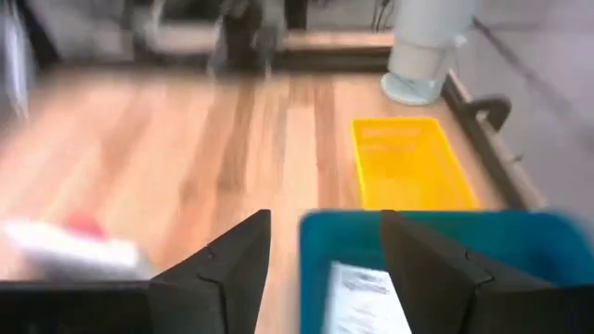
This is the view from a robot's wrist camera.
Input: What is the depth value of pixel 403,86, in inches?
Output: It's 20.6 in away.
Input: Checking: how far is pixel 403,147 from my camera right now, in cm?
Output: 41.7 cm from the camera.
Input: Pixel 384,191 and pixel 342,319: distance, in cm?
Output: ~17.8 cm
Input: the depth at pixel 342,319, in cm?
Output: 26.5 cm or so.
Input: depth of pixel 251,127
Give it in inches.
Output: It's roughly 18.5 in from the lens.
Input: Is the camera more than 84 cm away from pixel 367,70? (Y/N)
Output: N
